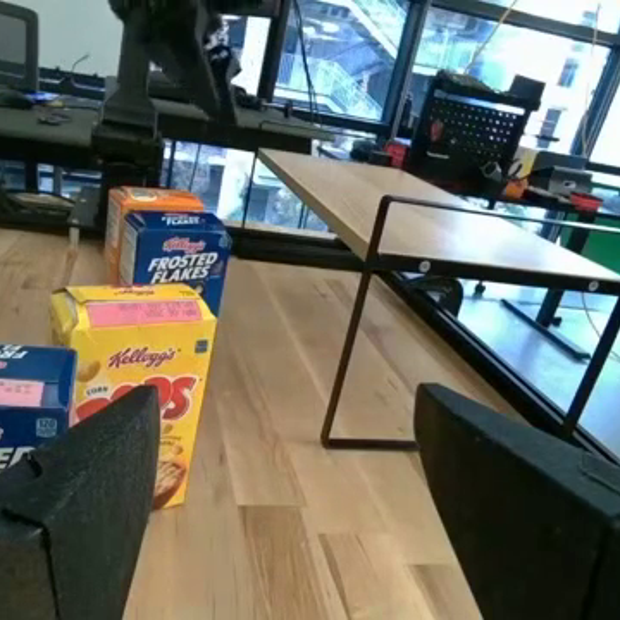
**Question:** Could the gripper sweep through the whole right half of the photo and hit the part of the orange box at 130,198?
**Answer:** no

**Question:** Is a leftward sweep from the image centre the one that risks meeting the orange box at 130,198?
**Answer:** yes

